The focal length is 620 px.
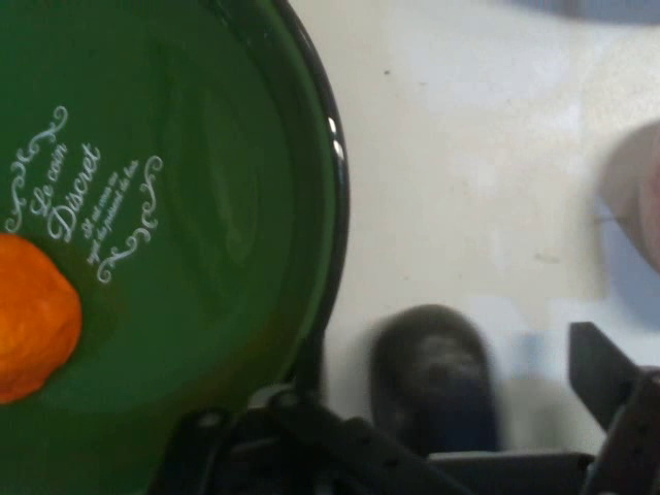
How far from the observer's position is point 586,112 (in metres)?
0.22

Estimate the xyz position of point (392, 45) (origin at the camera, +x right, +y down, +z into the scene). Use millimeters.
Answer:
(23, -74, 231)

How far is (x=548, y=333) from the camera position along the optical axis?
22.4 cm

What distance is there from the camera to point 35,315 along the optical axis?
222 millimetres

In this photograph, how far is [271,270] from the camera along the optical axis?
0.769 feet

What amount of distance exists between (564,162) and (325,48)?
0.10m

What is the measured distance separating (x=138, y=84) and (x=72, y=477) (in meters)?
0.15

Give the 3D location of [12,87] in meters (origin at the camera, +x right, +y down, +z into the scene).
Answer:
(-0.127, -0.064, 0.251)

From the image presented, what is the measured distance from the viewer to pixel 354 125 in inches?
9.19

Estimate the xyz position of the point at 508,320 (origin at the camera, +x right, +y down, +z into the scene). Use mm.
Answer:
(64, 27, 226)

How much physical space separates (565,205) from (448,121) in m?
0.05

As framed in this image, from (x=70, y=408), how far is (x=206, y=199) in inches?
3.91

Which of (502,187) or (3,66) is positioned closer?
(502,187)

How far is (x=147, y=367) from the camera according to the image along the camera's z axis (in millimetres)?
245

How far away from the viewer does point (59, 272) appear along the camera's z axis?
24.6 cm

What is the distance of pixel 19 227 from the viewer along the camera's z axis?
25.2cm

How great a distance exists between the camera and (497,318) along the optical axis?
0.23m

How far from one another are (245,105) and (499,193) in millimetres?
100

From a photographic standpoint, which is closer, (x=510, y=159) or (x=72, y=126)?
(x=510, y=159)

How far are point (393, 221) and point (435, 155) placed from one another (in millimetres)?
29

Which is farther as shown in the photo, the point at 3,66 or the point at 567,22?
the point at 3,66
